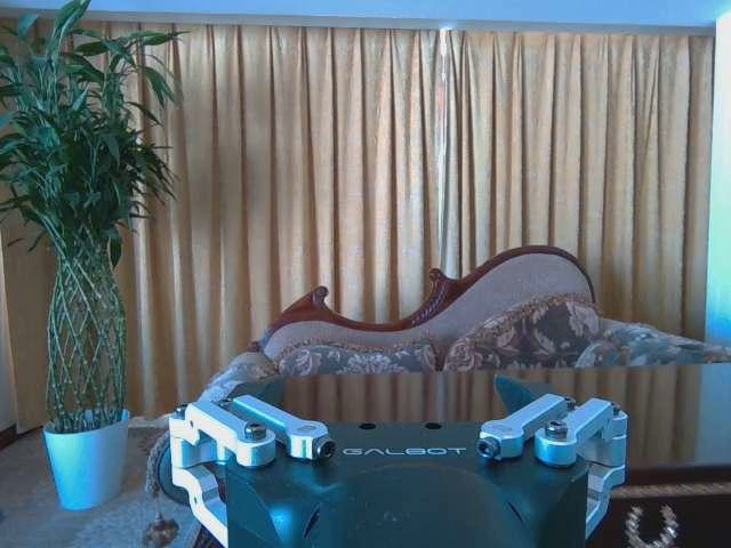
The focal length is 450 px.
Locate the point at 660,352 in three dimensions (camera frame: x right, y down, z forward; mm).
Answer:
(974, 240, 1483)

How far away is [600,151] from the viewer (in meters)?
2.764

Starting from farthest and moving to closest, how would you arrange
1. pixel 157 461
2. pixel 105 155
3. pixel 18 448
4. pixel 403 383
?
pixel 18 448
pixel 105 155
pixel 157 461
pixel 403 383

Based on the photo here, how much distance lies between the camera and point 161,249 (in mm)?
2592

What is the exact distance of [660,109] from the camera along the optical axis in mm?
2791

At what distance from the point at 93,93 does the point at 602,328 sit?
2456mm

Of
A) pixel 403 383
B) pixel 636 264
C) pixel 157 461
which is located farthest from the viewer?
pixel 636 264

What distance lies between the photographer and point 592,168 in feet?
9.088

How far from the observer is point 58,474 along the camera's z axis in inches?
73.53

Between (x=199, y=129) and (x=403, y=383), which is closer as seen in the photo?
(x=403, y=383)

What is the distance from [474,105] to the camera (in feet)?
8.836

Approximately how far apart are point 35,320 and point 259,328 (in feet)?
4.124

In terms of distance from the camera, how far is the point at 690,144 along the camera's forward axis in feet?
9.053

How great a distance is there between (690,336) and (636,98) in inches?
60.03

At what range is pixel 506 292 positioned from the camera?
214.2 cm

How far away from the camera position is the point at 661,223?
2.831m

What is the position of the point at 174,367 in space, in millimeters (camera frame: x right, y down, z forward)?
(-1134, 511, 2633)

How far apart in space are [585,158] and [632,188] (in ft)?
1.161

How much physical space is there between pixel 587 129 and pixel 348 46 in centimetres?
153.3

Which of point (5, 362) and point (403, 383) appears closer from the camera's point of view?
point (403, 383)

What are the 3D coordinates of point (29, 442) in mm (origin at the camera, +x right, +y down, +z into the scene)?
(-1908, 917, 2519)

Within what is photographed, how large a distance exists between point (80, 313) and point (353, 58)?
6.404 feet

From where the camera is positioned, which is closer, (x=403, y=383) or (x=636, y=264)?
(x=403, y=383)
